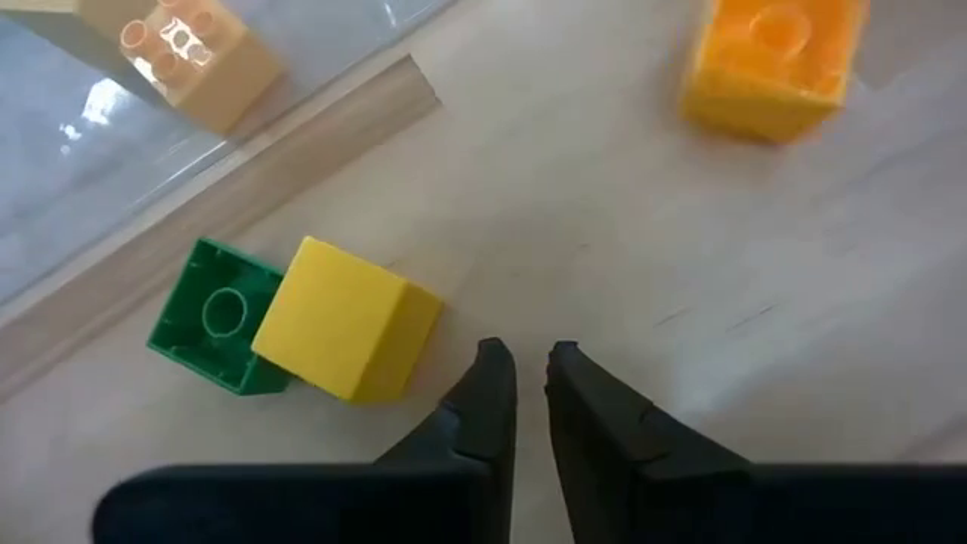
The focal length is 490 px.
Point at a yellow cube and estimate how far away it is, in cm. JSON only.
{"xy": [346, 319], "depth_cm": 11.0}
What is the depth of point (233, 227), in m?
0.155
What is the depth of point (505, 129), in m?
0.143
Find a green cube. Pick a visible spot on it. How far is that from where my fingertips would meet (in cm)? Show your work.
Where the fingertips would meet: at (533, 362), depth ≈ 11.0 cm
Green cube: at (215, 315), depth ≈ 12.6 cm
Forward = object depth − fingertip depth = 12.6 − 11.0 = 1.6 cm
Right of the fingertips ≈ -8.1 cm
Down from the fingertips ≈ -0.9 cm
Straight-line distance = √(forward² + right² + down²) = √(1.6² + (-8.1)² + (-0.9)²) = 8.3 cm
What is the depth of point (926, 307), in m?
0.116
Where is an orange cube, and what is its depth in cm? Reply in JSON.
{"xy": [771, 61], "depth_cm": 11.2}
